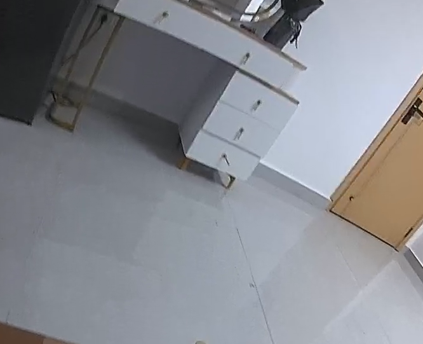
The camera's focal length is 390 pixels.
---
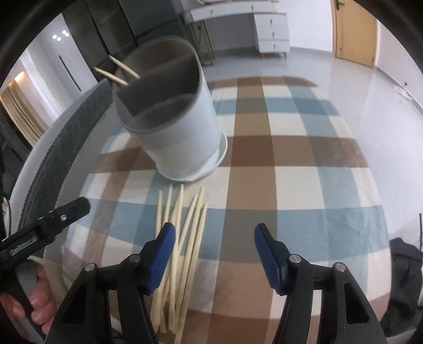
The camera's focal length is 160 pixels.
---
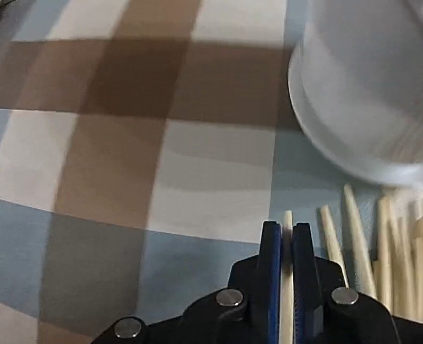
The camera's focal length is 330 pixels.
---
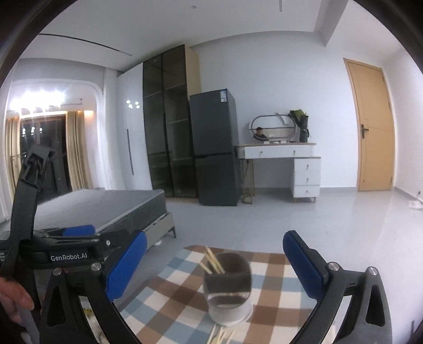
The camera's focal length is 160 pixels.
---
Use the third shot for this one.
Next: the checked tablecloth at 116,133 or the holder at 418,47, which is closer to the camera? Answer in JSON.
{"result": "holder"}
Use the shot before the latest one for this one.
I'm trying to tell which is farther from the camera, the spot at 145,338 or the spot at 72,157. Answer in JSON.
{"result": "spot at 72,157"}
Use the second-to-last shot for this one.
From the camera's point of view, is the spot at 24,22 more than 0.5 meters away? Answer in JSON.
{"result": false}
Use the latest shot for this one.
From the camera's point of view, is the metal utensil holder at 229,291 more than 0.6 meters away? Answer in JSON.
{"result": false}
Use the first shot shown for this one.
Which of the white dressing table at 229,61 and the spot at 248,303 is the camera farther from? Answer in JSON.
{"result": "white dressing table at 229,61"}
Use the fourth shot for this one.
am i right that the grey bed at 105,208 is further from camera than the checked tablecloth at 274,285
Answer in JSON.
{"result": true}
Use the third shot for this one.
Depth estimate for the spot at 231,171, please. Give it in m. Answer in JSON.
{"result_m": 0.18}
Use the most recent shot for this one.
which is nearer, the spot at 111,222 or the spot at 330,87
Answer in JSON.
{"result": "spot at 111,222"}
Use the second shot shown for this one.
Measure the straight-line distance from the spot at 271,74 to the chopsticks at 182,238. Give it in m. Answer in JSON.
{"result_m": 1.42}
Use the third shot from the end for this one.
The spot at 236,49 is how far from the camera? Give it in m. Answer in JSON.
{"result_m": 1.56}
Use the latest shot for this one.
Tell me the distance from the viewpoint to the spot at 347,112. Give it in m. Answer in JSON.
{"result_m": 1.62}
